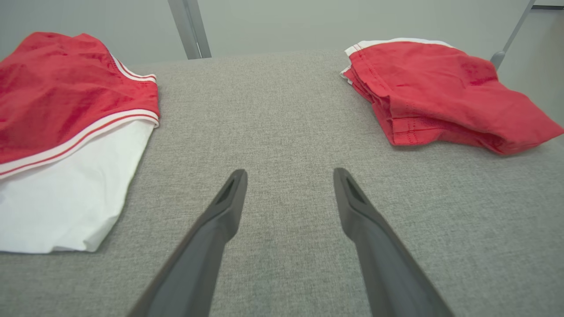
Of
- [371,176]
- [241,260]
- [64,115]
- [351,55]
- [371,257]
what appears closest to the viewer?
[371,257]

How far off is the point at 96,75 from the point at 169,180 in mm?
168

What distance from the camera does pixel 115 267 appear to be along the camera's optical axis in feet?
0.430

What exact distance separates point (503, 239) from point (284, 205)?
14.6 cm

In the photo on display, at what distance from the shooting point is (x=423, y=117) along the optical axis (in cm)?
17.9

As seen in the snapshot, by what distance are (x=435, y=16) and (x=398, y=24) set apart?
4.19 inches

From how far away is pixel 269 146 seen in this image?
19.3 centimetres

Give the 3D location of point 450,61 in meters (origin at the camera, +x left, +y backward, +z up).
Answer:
(-0.174, -0.218, 0.099)

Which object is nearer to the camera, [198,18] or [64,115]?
[64,115]

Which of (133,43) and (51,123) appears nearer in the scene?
(51,123)

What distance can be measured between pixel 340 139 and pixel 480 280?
0.132m

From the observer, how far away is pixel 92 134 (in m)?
0.189

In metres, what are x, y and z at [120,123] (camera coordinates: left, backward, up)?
(0.145, -0.193, 0.031)

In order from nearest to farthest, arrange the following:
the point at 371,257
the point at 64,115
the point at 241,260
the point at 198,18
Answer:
1. the point at 371,257
2. the point at 241,260
3. the point at 64,115
4. the point at 198,18

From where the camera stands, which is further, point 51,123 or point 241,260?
point 51,123

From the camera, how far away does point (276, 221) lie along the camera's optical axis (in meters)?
0.147

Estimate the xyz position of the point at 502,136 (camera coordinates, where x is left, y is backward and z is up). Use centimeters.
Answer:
(-17.5, -16.4, 1.6)

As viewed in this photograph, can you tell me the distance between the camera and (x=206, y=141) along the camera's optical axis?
0.199 m

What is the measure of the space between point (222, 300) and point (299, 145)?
0.127 metres

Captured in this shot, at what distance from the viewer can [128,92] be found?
0.796ft

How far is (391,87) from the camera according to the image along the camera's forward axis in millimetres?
206

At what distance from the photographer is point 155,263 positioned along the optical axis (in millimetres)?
132

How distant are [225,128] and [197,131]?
0.089 ft
